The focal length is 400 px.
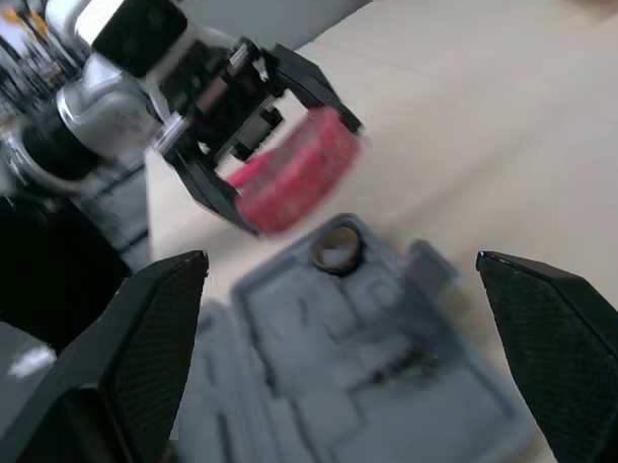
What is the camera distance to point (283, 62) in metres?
0.194

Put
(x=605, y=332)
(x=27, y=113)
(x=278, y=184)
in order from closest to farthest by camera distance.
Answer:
(x=605, y=332)
(x=278, y=184)
(x=27, y=113)

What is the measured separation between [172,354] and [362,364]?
0.175 metres

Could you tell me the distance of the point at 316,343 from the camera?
258 millimetres

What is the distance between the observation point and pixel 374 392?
8.65 inches

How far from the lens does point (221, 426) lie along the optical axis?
0.786 feet

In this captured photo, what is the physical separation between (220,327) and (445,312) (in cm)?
16.7

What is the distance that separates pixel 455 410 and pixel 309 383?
8.5 cm

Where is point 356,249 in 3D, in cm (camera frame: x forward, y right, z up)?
(29.2, 3.4, -1.4)

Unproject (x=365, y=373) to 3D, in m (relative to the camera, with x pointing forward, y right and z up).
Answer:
(0.228, 0.032, -0.082)

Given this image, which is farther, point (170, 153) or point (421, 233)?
point (421, 233)

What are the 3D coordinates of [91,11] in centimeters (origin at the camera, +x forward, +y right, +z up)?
(16.6, -9.3, 9.4)

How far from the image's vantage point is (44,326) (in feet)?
2.682

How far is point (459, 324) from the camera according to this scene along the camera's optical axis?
22.2 centimetres

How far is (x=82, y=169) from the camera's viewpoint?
0.304m

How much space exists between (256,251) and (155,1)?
225 millimetres

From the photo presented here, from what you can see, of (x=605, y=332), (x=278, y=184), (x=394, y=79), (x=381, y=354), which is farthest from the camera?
(x=394, y=79)

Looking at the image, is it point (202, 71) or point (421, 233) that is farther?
point (421, 233)

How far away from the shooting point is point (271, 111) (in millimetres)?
231

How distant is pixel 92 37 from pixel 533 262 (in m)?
0.189

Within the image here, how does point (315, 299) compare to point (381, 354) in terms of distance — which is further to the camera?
point (315, 299)

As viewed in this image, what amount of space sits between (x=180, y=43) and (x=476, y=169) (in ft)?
0.781

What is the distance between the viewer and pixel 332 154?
0.495ft
